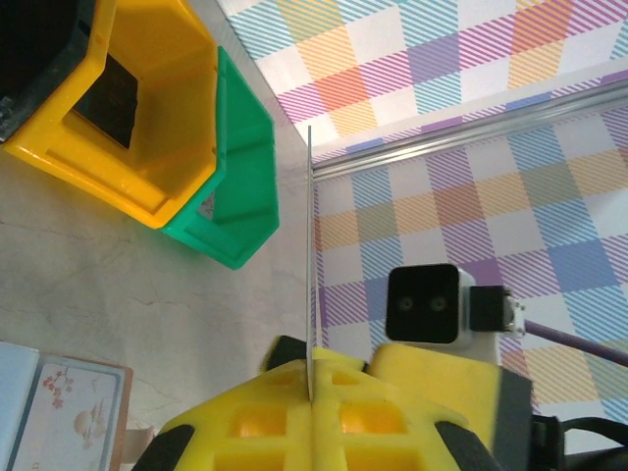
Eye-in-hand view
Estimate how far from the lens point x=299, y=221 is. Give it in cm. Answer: That's 73.5 centimeters.
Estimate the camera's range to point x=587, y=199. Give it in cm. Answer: It's 73.5 centimeters away.
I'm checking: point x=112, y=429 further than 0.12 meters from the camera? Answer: Yep
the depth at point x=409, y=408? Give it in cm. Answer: Approximately 6.7 centimeters.
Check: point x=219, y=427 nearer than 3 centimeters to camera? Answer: Nope
